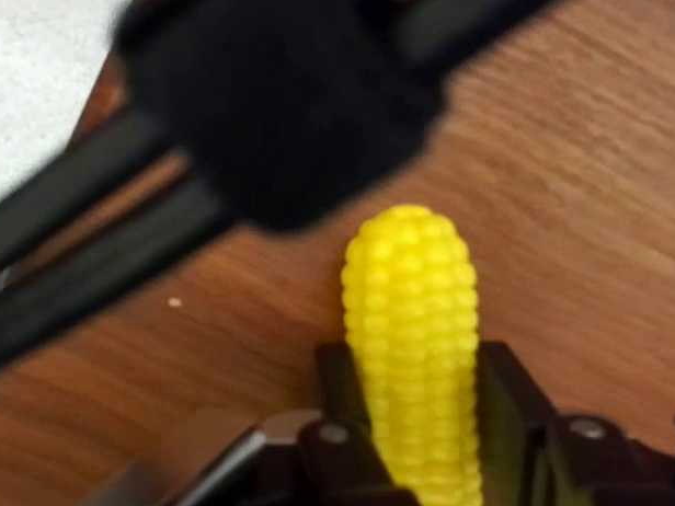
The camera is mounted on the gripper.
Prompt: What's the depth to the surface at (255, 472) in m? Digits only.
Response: 0.115

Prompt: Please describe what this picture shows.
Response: A yellow ear of corn, which appears to be a toy, is positioned between the dark jaws of a gripper above a brown wood-grain surface, with a blurred black object in the foreground.

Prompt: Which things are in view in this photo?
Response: Corn, gripper jaws, a blurred black object, a wood-grain surface

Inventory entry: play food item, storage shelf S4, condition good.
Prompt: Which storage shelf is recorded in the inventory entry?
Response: Shelf S4

